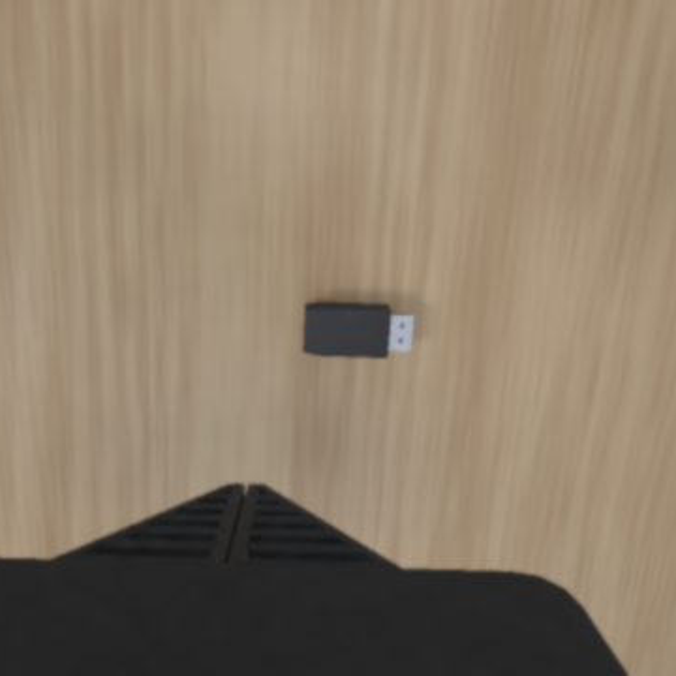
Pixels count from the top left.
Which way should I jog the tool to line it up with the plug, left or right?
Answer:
Going by the photo, right.
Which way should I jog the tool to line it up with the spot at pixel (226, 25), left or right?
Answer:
Going by the photo, left.
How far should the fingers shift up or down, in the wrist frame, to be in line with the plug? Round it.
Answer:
2 cm up relative to the gripper axis.
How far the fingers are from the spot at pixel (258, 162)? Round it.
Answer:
Approximately 13 cm.
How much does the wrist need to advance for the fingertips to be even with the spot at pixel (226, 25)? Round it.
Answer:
11 cm more.
